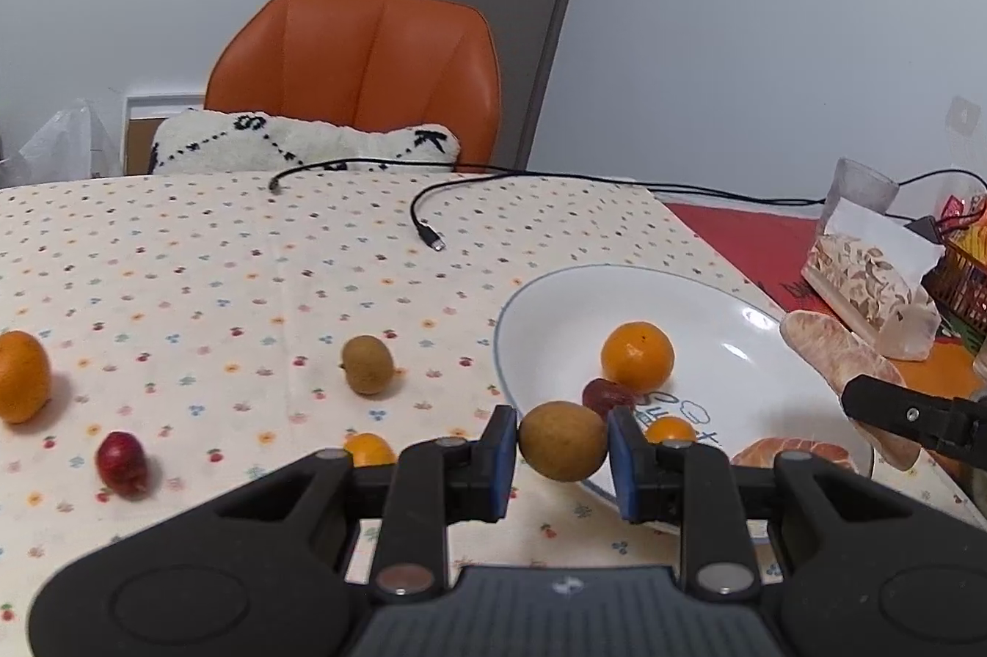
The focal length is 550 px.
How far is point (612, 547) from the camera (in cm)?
20.8
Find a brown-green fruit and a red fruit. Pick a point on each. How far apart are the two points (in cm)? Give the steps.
Brown-green fruit: at (561, 436), depth ≈ 14.2 cm
Red fruit: at (121, 460), depth ≈ 14.8 cm
Offset in the image plane ≈ 17.0 cm
Depth offset = 14.8 − 14.2 = 0.6 cm
Straight-line distance = √(offset in the image plane² + depth offset²) = √(17.0² + 0.6²) = 17.0 cm
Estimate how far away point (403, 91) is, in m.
0.789
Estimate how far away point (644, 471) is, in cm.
10.8
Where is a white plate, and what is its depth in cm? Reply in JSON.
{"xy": [740, 387], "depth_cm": 31.6}
